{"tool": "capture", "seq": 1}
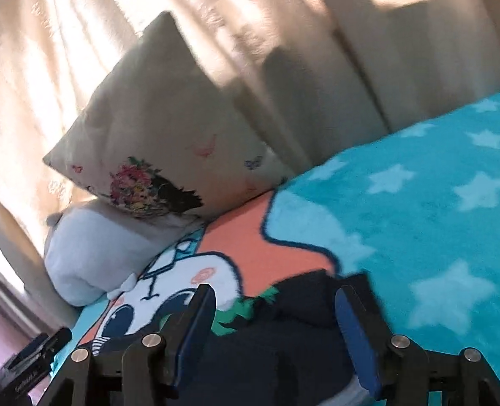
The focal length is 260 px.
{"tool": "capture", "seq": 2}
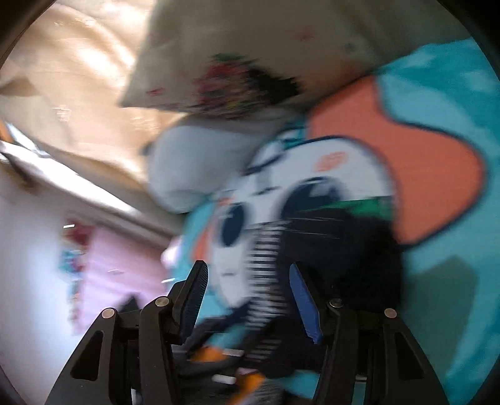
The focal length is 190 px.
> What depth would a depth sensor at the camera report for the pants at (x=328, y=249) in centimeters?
12 cm.
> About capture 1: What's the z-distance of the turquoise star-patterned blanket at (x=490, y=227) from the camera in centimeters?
The camera is 14 cm from the turquoise star-patterned blanket at (x=490, y=227).
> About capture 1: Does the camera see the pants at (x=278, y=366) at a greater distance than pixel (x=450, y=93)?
no
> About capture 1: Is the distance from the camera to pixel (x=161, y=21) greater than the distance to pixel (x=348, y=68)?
no
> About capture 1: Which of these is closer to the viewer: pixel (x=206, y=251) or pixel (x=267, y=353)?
Pixel (x=267, y=353) sits closer.
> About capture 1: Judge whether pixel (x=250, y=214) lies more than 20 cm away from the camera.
yes
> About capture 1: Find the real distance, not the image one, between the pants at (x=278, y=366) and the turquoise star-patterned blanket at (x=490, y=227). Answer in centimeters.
Looks like 19 cm.
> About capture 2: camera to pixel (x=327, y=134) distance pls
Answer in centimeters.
The camera is 23 cm from pixel (x=327, y=134).
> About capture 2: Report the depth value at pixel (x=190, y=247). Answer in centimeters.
Pixel (x=190, y=247) sits about 48 cm away.
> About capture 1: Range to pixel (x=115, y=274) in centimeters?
Close to 45 cm.
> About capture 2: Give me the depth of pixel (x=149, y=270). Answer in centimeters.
Around 164 cm.
